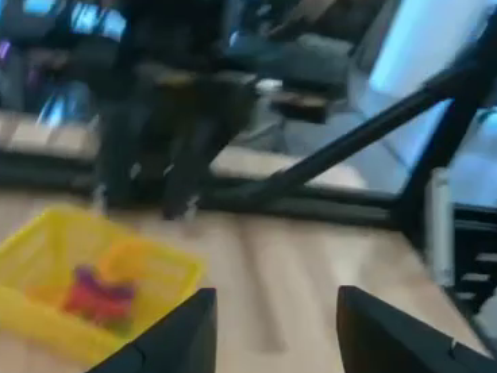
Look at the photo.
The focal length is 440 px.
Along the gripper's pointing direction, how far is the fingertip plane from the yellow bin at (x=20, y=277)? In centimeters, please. 23.2
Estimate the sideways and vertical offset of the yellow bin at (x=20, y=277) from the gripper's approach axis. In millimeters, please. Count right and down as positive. [-196, 107]
